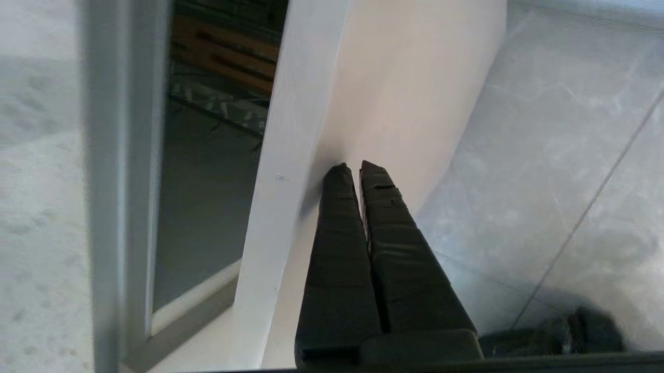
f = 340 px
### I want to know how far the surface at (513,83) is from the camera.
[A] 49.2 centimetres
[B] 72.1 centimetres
B

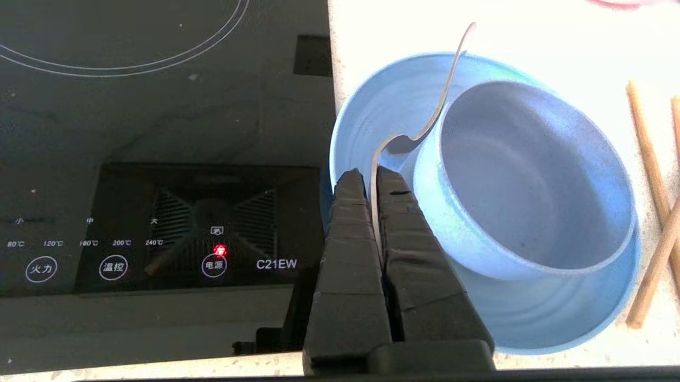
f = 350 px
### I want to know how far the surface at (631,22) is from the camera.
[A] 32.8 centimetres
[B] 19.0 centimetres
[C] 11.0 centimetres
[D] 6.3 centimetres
A

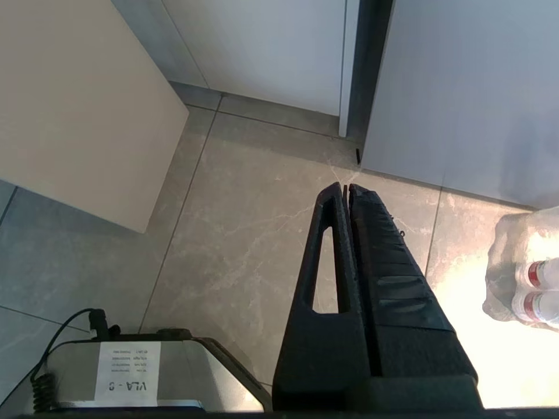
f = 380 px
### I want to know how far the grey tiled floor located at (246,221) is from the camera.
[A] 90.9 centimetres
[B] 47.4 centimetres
A

